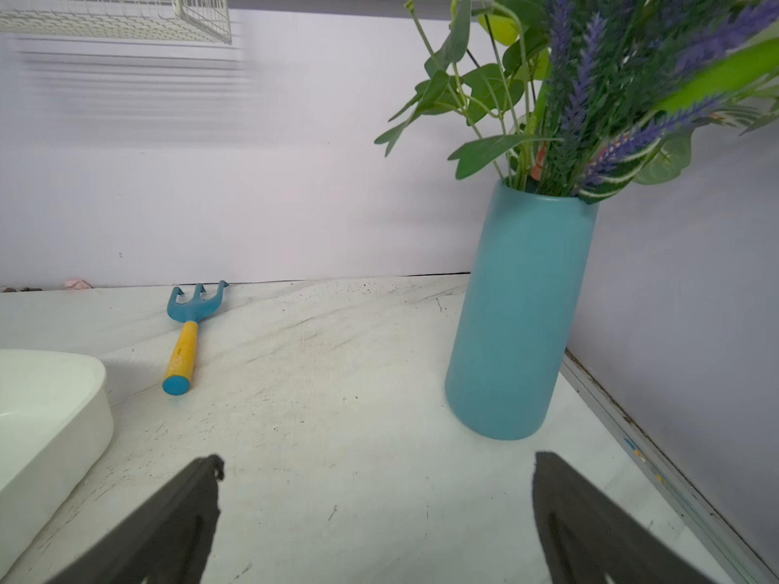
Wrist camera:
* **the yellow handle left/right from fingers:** 20.3 centimeters to the left
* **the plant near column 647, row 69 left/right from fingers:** 13.7 centimeters to the right
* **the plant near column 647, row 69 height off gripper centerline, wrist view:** 10.5 centimeters up
